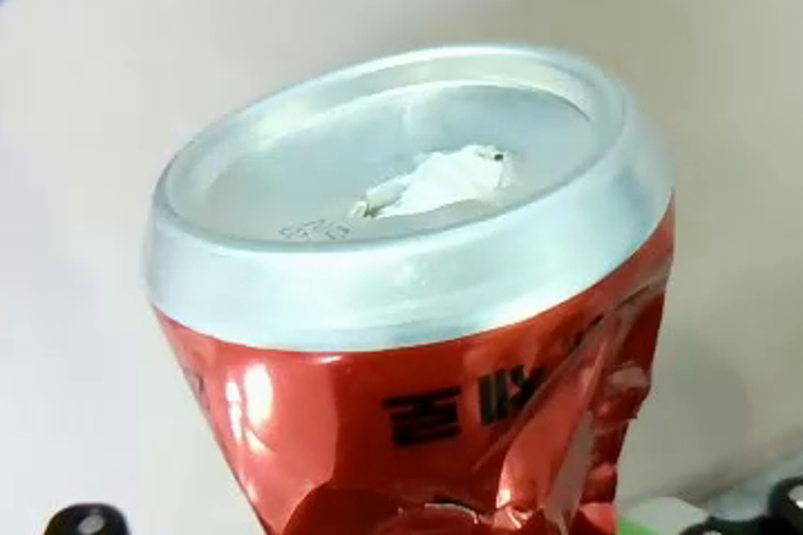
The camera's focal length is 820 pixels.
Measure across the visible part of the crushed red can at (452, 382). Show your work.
Actual size ≈ 5.6 cm
Edges: (191, 382), (647, 382)
Apparent size = 647 − 191 = 456 px
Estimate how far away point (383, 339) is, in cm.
7.7
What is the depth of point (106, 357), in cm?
27.5
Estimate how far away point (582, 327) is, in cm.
8.4
